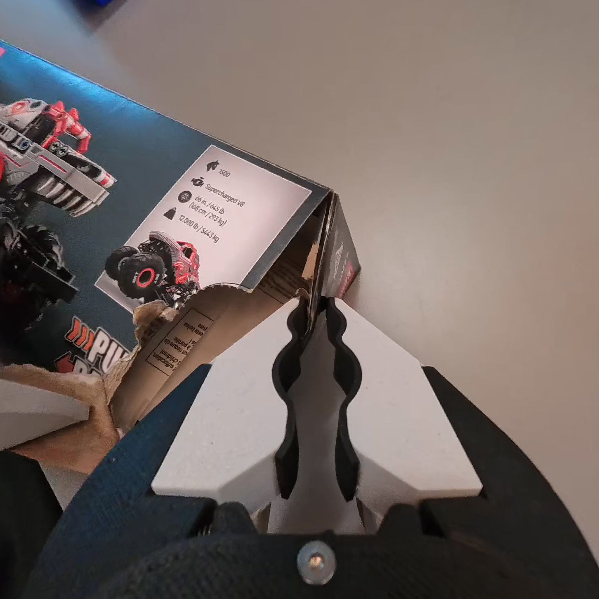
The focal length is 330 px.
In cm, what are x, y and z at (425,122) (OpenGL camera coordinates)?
(8.6, 11.7, -23.1)

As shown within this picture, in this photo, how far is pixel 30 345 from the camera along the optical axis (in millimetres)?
150

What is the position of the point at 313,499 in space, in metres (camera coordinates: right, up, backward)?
(0.009, -0.118, -0.183)

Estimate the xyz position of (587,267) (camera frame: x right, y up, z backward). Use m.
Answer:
(0.159, 0.017, -0.177)

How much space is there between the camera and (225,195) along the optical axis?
0.477 ft

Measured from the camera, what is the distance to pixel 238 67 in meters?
0.295

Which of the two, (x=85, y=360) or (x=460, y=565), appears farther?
(x=85, y=360)

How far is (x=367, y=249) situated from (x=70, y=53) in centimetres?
36.8

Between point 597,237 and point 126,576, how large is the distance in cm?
24.5

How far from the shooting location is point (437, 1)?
255 millimetres

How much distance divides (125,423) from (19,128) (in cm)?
16.2

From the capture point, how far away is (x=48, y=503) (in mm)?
252

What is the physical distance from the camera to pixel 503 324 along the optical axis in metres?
0.181

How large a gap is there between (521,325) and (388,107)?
17.2 cm

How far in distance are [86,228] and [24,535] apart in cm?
24.3

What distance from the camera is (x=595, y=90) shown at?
0.203m

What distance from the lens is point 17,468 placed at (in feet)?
0.859

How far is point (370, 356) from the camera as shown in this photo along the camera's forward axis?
96 mm
